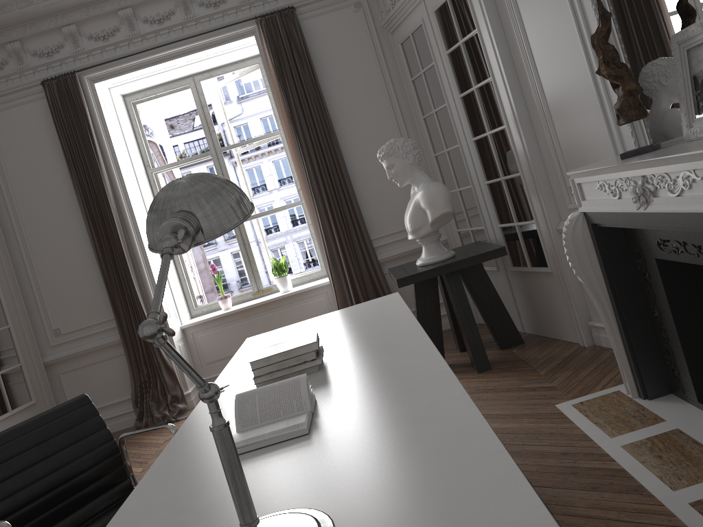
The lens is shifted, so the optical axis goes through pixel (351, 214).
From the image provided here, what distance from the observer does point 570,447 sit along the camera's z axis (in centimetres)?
266

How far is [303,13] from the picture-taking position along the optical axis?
5403mm

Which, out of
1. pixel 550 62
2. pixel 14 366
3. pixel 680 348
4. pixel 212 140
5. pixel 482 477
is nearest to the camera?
pixel 482 477

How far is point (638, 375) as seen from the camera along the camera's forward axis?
9.46 ft

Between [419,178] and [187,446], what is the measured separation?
110 inches

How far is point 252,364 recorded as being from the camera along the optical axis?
87.2 inches

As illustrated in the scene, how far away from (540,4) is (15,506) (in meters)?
3.37

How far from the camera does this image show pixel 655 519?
201cm

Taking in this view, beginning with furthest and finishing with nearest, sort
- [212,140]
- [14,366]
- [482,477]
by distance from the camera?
1. [212,140]
2. [14,366]
3. [482,477]

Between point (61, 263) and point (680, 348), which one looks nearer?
point (680, 348)

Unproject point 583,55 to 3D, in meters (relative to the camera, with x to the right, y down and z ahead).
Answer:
(1.24, -0.85, 3.26)

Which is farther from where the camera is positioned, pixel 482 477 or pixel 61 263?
pixel 61 263

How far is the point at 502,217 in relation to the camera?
442cm

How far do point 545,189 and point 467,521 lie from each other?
313 cm

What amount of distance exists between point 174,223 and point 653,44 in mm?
2364

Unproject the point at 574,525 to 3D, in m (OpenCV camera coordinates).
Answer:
(0.77, 1.08, 2.11)

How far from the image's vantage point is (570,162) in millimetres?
3611

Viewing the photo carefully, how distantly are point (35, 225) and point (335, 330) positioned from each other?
3.72 m

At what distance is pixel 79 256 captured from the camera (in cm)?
538

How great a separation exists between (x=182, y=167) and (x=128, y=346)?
4044 millimetres

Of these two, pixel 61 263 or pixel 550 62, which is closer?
pixel 550 62

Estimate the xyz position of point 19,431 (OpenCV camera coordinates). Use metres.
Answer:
(-1.08, 0.71, 1.98)

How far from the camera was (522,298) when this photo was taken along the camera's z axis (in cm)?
447
